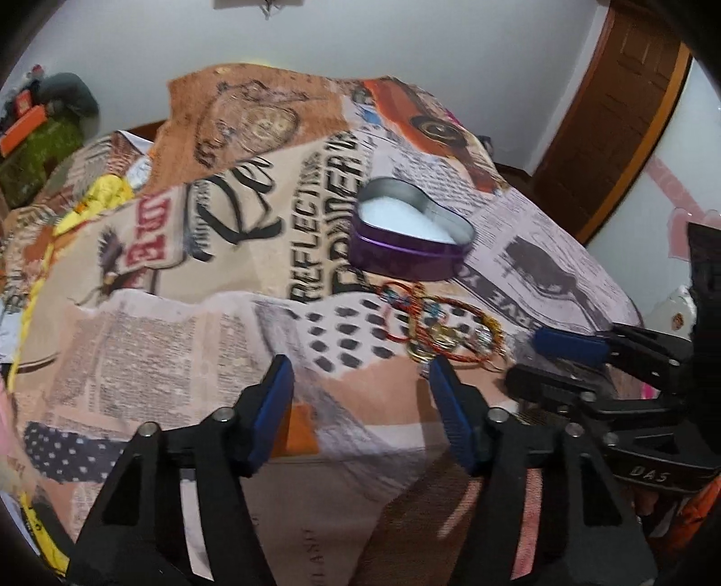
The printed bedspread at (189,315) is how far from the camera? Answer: 5.7in.
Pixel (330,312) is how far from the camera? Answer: 6.5in.
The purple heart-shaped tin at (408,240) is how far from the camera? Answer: 6.7in.
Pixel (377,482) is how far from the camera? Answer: 3.6in.
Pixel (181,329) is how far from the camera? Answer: 5.2in.
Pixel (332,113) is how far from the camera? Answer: 17.9in.
